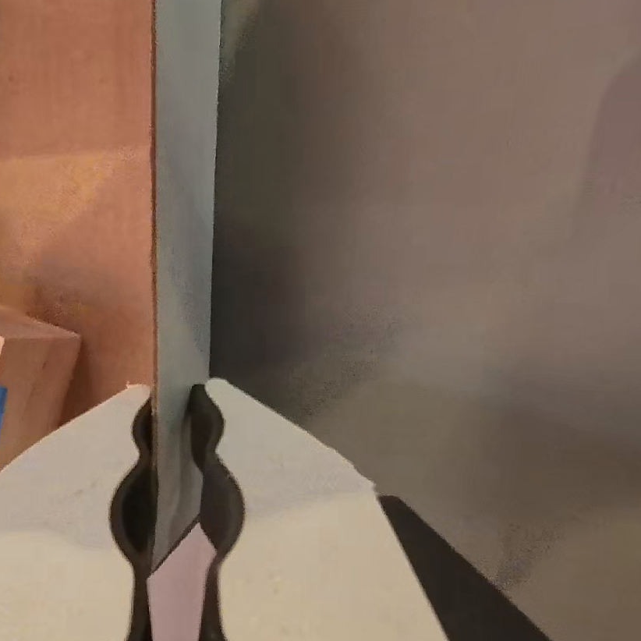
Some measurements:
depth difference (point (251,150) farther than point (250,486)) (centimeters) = 6.7
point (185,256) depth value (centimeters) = 12.7
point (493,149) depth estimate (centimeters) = 15.4
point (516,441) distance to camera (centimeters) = 15.2
